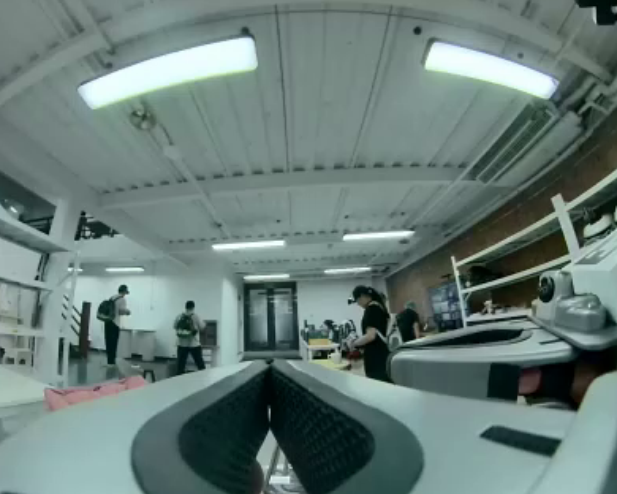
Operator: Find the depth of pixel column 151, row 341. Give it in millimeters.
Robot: 4516 mm
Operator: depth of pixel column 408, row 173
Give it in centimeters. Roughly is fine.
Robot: 287 cm
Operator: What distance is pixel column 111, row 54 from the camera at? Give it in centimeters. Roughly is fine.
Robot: 91 cm
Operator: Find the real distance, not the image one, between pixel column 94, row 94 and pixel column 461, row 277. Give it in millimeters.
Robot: 4840 mm
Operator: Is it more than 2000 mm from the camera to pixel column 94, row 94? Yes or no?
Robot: No
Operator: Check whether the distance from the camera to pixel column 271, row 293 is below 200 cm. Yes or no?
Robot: No
